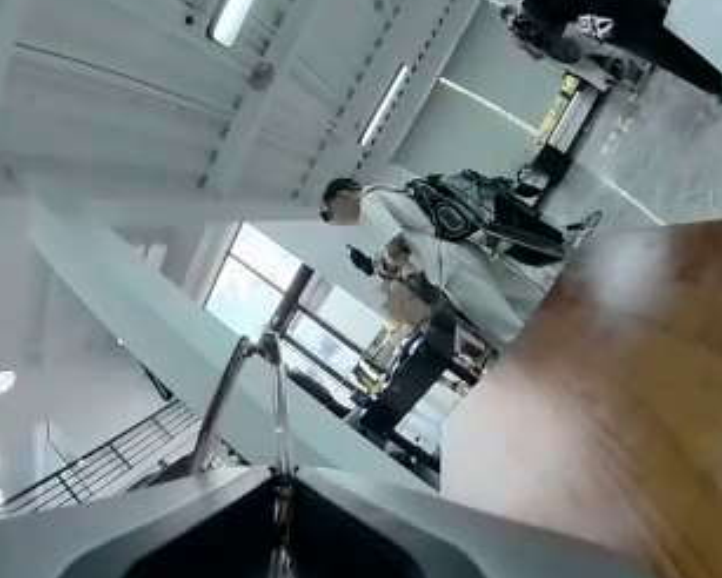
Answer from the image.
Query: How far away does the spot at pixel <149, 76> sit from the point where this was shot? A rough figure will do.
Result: 1.7m
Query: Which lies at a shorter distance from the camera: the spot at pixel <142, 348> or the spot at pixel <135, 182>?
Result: The spot at pixel <142, 348>
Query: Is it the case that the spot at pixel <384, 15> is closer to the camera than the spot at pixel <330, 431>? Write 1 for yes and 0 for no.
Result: 0
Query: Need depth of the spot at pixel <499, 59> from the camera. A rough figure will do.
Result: 4.6m
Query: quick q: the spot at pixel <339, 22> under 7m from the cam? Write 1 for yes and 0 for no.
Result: 1
